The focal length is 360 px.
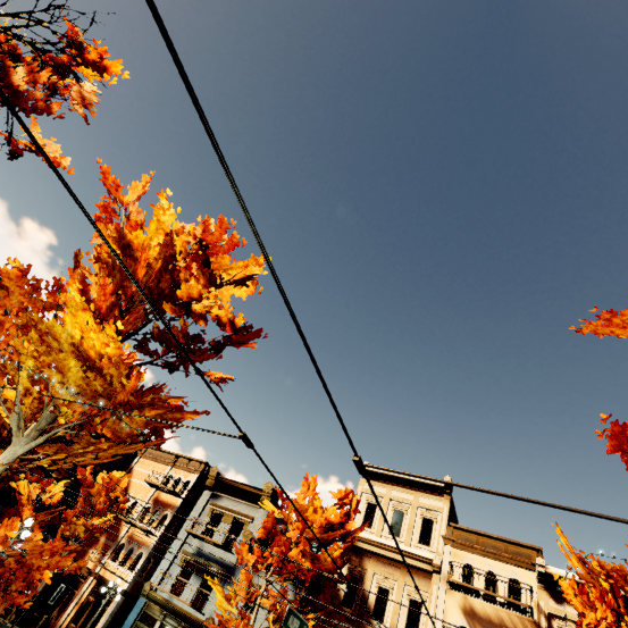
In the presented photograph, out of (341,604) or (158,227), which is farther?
(341,604)

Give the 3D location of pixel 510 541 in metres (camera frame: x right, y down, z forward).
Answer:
(9.53, 11.01, 17.88)

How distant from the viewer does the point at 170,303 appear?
788 cm

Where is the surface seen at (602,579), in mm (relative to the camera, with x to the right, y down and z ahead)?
(8830, 8132, 11328)

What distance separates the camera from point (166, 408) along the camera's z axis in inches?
301

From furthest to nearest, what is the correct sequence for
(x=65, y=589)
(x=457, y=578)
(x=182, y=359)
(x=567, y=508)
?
1. (x=65, y=589)
2. (x=457, y=578)
3. (x=182, y=359)
4. (x=567, y=508)

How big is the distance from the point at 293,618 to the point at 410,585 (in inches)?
427

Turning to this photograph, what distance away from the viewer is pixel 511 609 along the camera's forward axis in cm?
1626

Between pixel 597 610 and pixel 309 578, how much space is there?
34.4 feet

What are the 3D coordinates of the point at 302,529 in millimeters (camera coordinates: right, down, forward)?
(-530, 9886, 16816)

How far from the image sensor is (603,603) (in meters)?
10.8

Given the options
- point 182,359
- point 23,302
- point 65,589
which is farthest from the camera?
point 65,589

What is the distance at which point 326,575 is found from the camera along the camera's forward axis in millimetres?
8665

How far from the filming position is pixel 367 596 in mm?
18405

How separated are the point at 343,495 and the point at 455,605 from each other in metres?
6.91

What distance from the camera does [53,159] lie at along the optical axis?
25.4 ft

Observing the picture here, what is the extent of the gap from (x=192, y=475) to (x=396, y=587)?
16.4 meters

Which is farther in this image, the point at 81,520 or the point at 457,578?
the point at 81,520

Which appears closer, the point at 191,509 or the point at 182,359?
the point at 182,359

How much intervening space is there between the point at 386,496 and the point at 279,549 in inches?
298

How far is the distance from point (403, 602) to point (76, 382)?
63.7 ft

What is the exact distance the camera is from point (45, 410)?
6.19 meters

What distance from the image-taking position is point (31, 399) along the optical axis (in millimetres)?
6123
